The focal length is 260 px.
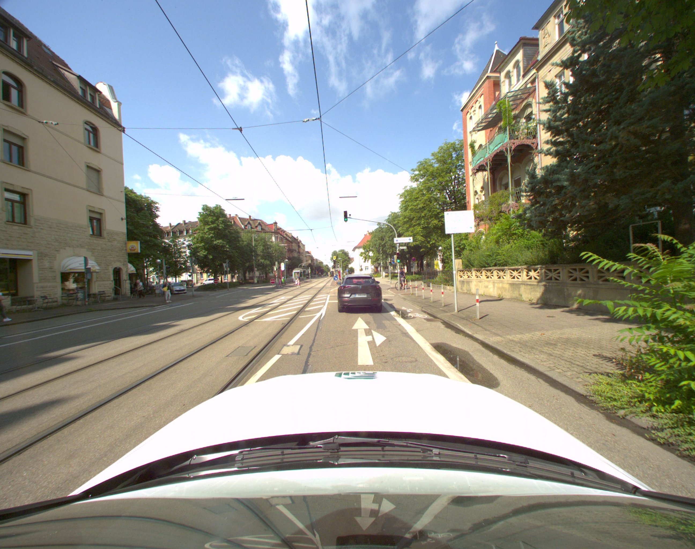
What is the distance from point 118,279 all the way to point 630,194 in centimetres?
3129

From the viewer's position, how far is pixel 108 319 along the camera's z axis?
12624mm

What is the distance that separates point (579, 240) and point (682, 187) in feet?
10.7

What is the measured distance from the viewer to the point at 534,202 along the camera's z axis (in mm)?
7505

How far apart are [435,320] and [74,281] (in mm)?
30363

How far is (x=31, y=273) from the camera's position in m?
16.1

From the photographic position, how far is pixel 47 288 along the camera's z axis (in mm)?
16740

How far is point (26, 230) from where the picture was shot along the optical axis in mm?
15817

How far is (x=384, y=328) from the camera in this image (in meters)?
7.19

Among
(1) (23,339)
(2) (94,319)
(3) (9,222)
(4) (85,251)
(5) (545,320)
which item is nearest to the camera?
(5) (545,320)

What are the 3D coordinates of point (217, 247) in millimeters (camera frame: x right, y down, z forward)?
(-20946, -3927, 40221)

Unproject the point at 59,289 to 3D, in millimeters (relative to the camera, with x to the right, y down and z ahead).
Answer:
(-19694, 1122, 17486)

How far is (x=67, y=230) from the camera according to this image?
18.3 meters

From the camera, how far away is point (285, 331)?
6986 mm

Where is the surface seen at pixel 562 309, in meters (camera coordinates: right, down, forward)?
(6.47, 1.11, 8.00)

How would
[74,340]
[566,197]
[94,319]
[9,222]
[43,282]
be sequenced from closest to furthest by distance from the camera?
[566,197] → [74,340] → [94,319] → [9,222] → [43,282]

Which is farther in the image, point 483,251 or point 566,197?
point 483,251

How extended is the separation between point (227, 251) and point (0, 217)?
26345 mm

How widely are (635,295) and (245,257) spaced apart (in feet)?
166

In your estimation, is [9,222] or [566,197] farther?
[9,222]

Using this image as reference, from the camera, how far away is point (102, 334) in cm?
819

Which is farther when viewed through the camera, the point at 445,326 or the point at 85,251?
the point at 85,251

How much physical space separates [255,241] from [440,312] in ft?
200
